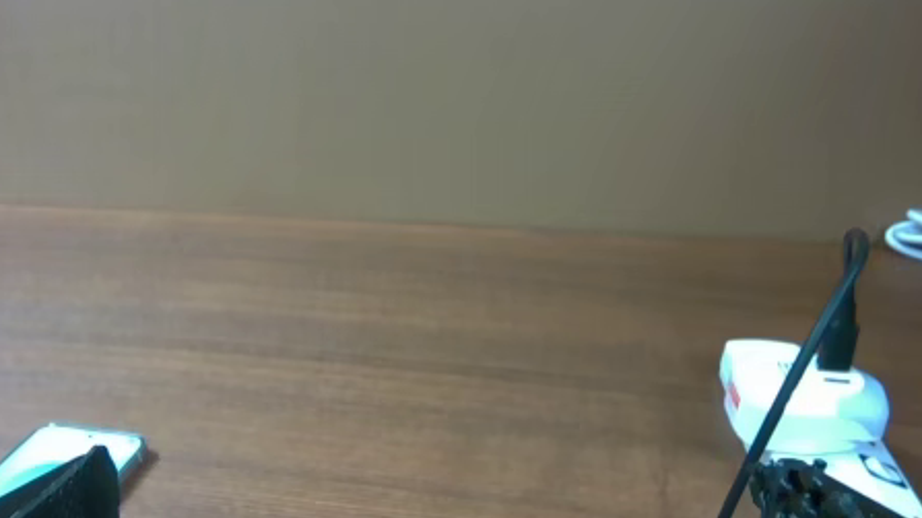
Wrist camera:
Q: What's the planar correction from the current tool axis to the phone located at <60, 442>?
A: Left 0.207 m, down 0.176 m.
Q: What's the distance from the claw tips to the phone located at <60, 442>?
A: 0.343 m.
